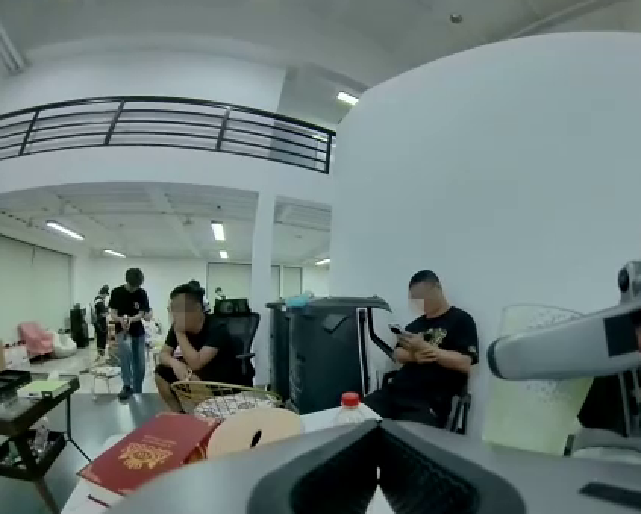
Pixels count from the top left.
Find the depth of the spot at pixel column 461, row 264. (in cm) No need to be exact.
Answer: 119 centimetres
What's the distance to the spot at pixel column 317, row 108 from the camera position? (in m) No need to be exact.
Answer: 4.75 metres
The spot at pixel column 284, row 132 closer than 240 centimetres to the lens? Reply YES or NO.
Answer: NO
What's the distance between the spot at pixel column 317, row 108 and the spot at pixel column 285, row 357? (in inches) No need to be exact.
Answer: 195 inches
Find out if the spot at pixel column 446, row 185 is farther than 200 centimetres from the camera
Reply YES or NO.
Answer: NO
